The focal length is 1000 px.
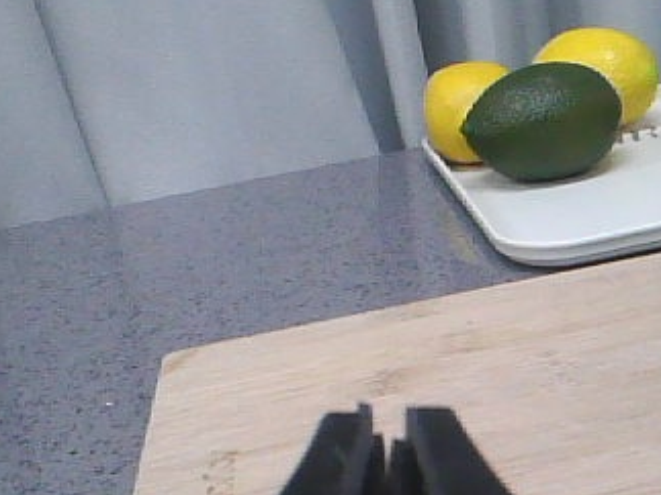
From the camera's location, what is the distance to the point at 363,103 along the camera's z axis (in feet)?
2.28

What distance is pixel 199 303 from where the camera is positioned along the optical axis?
18.87 inches

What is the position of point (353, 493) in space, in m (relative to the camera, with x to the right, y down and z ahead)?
(0.002, 0.024, 0.098)

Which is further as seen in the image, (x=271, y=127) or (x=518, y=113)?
(x=271, y=127)

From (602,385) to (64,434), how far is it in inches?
7.74

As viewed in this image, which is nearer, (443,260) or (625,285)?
(625,285)

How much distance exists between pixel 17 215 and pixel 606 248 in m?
0.41

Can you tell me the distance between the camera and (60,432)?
378 millimetres

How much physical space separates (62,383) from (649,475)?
254 mm

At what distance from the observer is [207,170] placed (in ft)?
2.25

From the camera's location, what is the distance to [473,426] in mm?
293

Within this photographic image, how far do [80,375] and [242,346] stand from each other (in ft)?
0.28

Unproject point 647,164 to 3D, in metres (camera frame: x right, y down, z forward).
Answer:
(0.175, -0.046, 0.545)

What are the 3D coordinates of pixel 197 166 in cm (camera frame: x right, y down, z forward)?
(-9.0, -5.5, 68.5)

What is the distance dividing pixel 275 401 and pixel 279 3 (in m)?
0.39

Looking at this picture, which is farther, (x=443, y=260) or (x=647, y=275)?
(x=443, y=260)

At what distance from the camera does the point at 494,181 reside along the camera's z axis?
56.7cm

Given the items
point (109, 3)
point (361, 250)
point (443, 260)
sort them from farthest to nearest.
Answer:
point (109, 3) > point (361, 250) > point (443, 260)

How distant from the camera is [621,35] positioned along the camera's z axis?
0.61m

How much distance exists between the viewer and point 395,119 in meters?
0.71

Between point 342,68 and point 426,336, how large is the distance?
358mm

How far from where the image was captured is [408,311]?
1.253ft

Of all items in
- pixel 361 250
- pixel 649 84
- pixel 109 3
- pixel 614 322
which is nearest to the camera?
pixel 614 322
